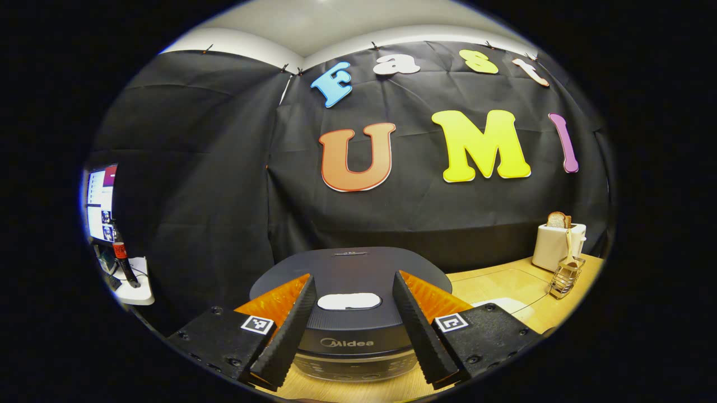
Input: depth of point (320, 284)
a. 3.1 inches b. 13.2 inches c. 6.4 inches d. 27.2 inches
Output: c. 6.4 inches
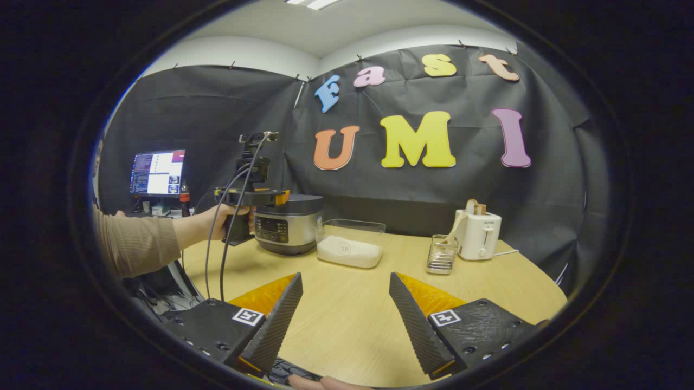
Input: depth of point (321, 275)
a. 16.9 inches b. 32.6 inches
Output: a. 16.9 inches
